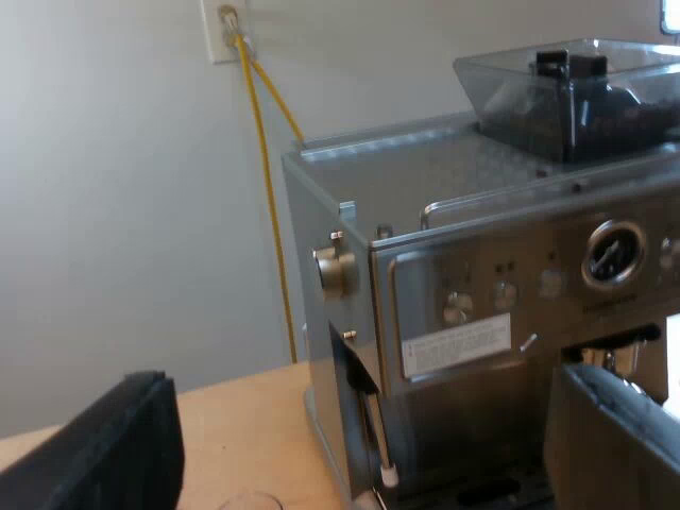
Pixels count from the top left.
* **farther target (the steel espresso machine at <477, 320>, the point at <660, 69>):** The point at <660, 69>.
* **the wall socket at <223, 30> z-depth:** 110.1 centimeters.
* **depth of the point at <449, 184>:** 40.5 centimeters.
* **greater camera distance (the point at <610, 104>, the point at <41, 309>):** The point at <41, 309>.
* **the point at <294, 124> distance from viewpoint:** 119.8 centimeters.
